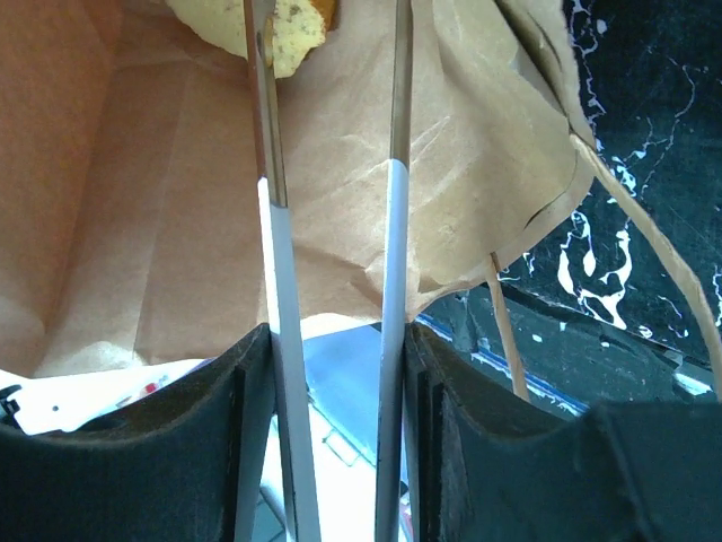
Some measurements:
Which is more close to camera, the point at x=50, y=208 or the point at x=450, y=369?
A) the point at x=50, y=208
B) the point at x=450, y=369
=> B
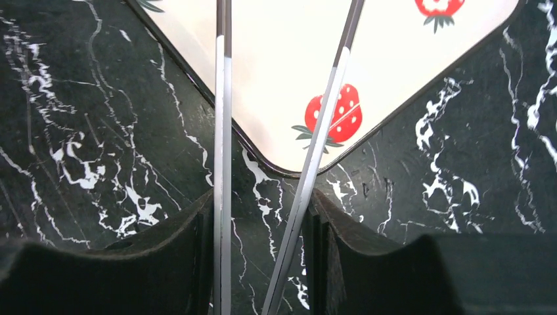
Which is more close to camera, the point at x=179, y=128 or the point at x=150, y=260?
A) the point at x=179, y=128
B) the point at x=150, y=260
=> B
